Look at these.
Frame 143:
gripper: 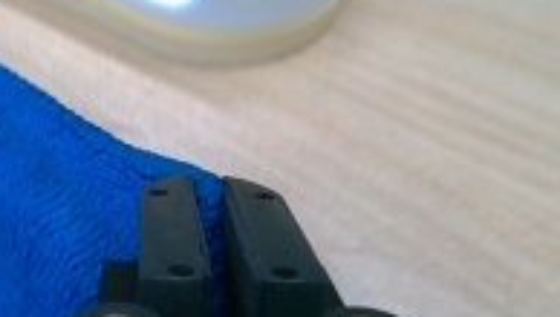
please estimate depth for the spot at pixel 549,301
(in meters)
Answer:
0.126 metres
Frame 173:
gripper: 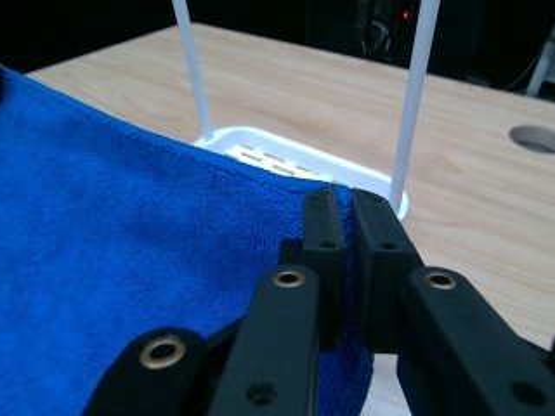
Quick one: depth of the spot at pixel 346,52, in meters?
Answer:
1.499 metres
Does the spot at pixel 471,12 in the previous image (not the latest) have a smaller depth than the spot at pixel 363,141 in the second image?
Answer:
yes
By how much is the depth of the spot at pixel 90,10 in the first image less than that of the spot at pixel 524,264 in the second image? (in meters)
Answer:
0.068 metres
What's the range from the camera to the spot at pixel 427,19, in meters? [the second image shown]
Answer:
0.154 metres
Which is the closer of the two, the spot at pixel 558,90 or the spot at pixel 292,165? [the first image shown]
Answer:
the spot at pixel 292,165
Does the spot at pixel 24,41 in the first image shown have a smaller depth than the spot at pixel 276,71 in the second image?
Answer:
yes
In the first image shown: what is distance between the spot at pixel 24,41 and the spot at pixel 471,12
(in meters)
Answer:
0.111 metres
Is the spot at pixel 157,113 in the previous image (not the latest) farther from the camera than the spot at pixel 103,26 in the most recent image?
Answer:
no
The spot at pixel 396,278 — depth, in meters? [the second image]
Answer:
0.075 metres
